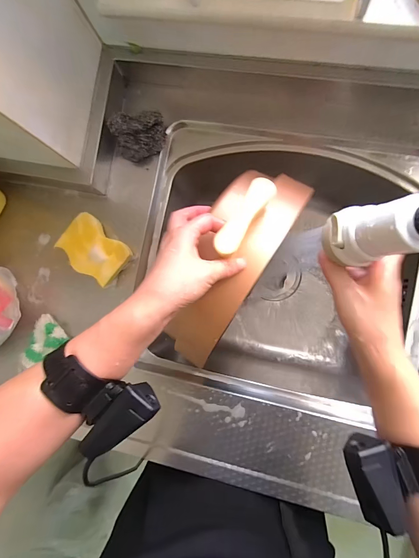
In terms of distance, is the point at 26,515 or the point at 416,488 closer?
the point at 416,488

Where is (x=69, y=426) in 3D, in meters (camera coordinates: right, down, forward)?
(-0.117, 0.123, 0.264)

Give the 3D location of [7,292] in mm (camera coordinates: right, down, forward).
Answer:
(-312, 21, 489)

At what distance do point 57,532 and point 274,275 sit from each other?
3.621 feet

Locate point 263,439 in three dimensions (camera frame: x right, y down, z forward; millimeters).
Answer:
(79, 233, 459)

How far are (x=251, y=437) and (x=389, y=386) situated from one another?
0.258 metres

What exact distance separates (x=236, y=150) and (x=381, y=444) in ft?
1.423

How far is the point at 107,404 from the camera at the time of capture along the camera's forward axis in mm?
263

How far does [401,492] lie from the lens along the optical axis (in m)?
0.251

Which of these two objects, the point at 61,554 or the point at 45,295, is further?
the point at 61,554

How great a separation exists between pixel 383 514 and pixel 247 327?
1.415 ft

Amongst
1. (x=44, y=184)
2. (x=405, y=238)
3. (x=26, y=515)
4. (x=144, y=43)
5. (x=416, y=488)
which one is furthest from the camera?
(x=26, y=515)

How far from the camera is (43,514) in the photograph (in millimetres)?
1001

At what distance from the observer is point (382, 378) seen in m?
0.269

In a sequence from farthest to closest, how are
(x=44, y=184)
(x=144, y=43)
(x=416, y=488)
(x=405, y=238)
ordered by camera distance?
(x=44, y=184), (x=144, y=43), (x=416, y=488), (x=405, y=238)

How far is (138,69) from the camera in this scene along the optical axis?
51.6cm

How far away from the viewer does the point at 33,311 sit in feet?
1.692

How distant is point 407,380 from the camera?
0.264 meters

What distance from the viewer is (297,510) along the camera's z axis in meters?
0.489

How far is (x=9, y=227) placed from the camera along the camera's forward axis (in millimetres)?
551

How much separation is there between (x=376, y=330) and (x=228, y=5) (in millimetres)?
372

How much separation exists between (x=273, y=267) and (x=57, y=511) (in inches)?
42.90

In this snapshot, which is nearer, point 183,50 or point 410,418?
point 410,418
